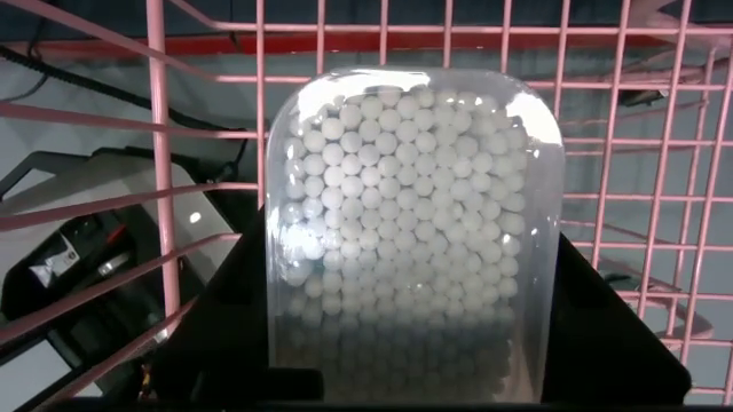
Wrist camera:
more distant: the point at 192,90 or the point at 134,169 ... The point at 192,90
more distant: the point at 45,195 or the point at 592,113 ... The point at 592,113
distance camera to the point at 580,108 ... 699mm
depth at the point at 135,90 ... 751mm
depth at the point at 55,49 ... 712mm
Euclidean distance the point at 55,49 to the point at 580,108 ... 1009mm
